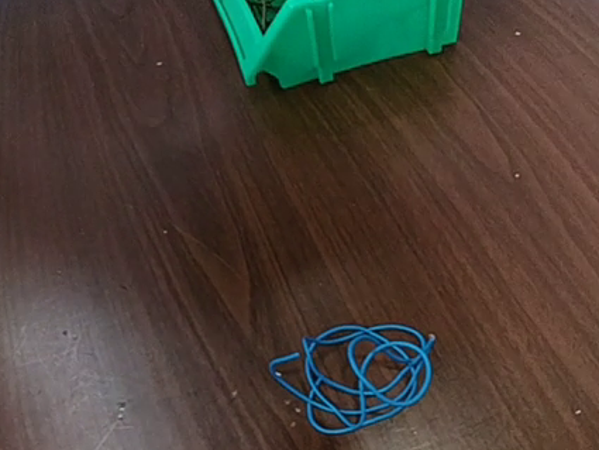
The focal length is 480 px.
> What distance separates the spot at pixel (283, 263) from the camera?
0.273 m
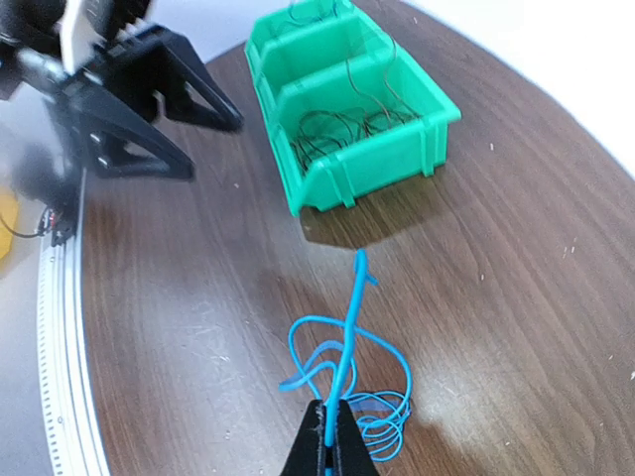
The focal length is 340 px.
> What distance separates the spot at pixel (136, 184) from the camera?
0.468 m
